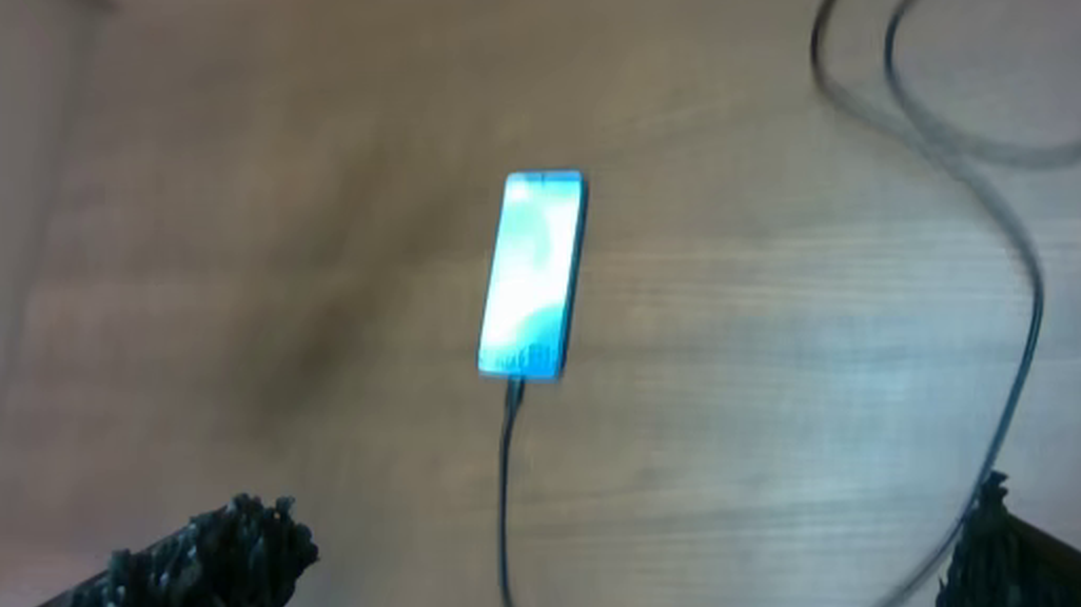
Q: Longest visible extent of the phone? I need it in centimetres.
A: 16.3 centimetres
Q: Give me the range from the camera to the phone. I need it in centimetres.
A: 53.8 centimetres
